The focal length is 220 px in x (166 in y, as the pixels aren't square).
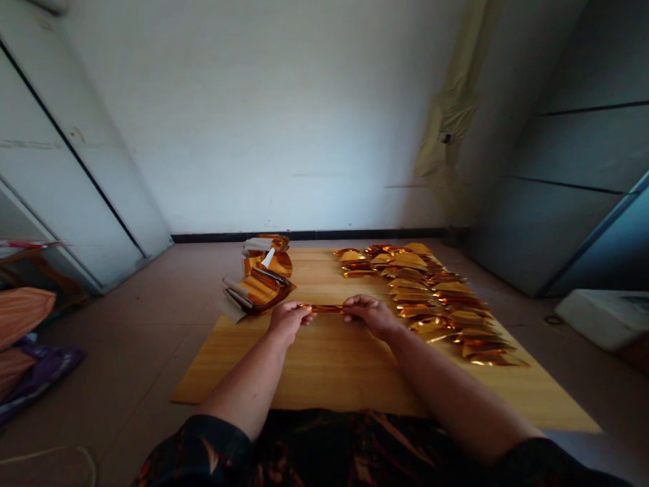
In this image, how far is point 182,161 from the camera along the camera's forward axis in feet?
4.985

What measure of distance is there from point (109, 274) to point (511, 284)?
2.525 meters

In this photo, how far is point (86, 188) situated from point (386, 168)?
6.214ft

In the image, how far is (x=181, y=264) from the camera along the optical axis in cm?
163.6

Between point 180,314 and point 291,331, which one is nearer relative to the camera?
point 291,331

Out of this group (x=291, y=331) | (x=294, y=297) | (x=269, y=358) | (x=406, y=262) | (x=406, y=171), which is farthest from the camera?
(x=406, y=171)

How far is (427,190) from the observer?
1753 millimetres

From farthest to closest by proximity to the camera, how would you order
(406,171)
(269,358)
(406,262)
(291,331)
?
(406,171) > (406,262) > (291,331) > (269,358)

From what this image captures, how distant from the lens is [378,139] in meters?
1.501

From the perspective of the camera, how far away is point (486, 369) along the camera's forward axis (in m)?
0.400

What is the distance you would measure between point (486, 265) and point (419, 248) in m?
1.139

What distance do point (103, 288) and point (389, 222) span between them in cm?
218.2

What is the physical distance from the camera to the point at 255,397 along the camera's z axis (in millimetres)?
280

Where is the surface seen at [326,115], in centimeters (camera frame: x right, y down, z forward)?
(0.6, -105.8, 139.4)

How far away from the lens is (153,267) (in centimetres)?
163.9

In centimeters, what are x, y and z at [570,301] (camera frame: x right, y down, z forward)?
(114.8, 36.1, 116.4)

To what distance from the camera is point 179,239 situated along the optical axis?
1.944 meters

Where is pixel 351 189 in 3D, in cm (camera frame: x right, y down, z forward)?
(19.6, -54.4, 171.2)

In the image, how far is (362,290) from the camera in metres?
0.590

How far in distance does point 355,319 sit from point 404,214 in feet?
5.464

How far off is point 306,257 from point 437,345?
18.07 inches

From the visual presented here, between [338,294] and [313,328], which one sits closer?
[313,328]

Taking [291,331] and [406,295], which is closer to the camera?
[291,331]
